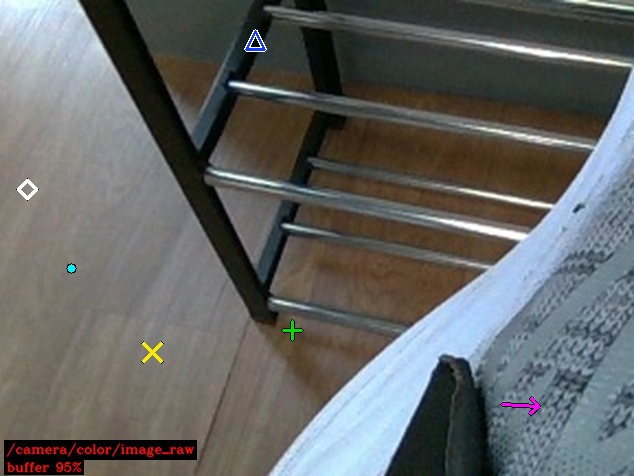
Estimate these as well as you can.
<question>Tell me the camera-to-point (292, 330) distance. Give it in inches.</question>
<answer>26.5 in or so.</answer>
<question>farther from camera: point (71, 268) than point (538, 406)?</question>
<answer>Yes</answer>
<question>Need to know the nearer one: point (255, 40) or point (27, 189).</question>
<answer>Should be point (255, 40).</answer>
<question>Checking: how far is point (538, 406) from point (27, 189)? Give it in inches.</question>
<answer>My estimate is 30.1 in.</answer>
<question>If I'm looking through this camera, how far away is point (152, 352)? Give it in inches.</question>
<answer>Close to 27.2 in.</answer>
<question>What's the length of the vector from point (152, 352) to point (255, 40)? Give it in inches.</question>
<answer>Roughly 10.4 in in a straight line.</answer>
